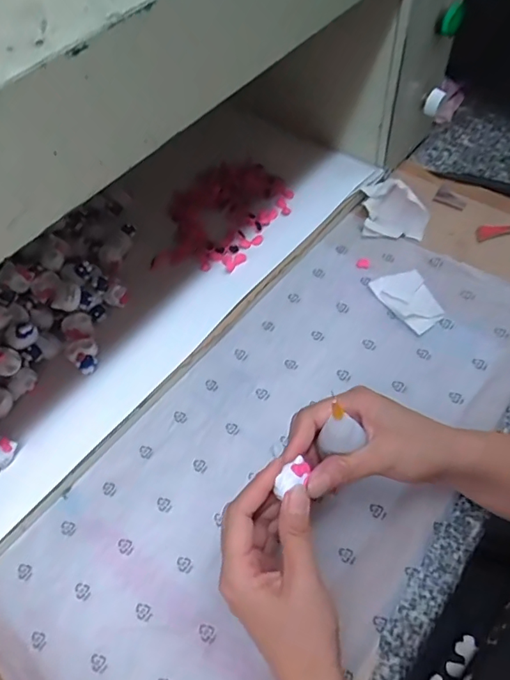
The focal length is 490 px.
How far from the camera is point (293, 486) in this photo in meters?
0.30

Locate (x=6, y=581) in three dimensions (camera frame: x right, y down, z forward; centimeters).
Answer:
(-17.6, 17.1, 35.0)

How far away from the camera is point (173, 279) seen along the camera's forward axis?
0.48 meters

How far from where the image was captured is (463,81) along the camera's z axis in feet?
2.12

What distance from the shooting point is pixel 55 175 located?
0.23 meters

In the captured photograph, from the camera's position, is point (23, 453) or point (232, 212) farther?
point (232, 212)

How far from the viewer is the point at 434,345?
43.4cm

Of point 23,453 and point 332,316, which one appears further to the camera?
point 332,316

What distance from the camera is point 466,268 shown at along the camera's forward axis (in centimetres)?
47.0

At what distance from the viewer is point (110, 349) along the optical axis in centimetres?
44.0

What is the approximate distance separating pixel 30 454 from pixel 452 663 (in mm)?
348

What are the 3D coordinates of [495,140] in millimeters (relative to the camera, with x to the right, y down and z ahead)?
(302, -250, 622)

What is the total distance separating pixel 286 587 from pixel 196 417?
0.17 meters

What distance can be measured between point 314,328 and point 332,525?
6.92 inches

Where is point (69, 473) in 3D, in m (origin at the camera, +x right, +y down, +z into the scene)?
(-0.146, 0.106, 0.391)

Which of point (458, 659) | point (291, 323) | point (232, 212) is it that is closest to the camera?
point (458, 659)

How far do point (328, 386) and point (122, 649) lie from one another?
241 mm

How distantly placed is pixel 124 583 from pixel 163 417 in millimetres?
127

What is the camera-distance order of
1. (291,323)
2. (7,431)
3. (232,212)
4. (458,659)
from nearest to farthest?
(458,659) → (7,431) → (291,323) → (232,212)

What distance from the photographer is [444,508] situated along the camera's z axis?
367mm

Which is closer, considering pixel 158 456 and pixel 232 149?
pixel 158 456

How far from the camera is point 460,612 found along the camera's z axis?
0.40m

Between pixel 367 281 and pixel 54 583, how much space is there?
1.189 ft
